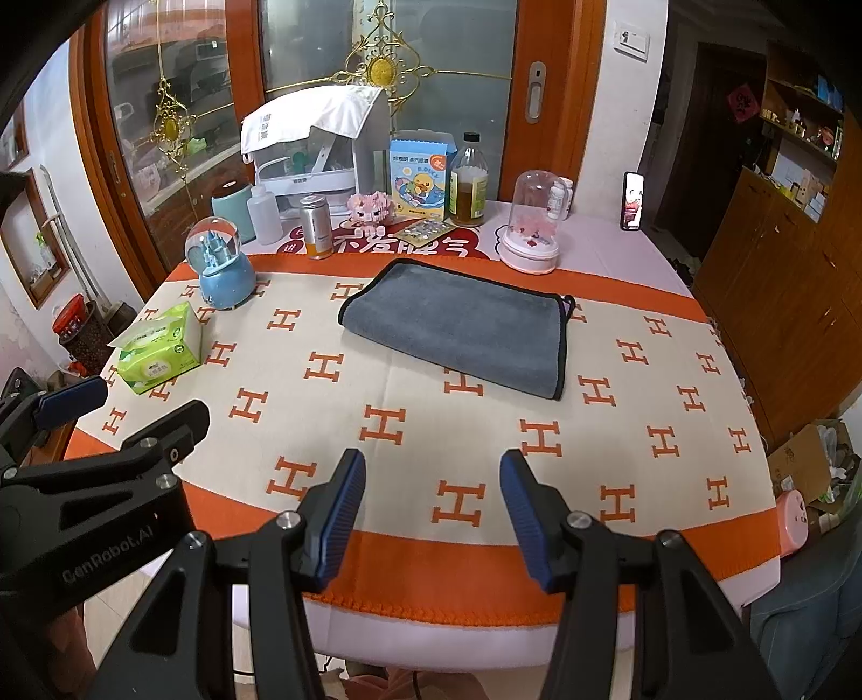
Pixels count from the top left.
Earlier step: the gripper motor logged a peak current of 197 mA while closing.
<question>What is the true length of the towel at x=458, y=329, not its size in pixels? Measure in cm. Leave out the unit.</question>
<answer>29.9</answer>
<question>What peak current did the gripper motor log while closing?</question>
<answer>197 mA.</answer>
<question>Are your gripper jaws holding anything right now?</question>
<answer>No, they're empty.</answer>
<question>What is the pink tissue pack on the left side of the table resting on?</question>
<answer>The tissue pack is green, and it rests on the patterned tablecloth.</answer>
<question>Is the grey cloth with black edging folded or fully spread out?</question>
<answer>Folded.</answer>
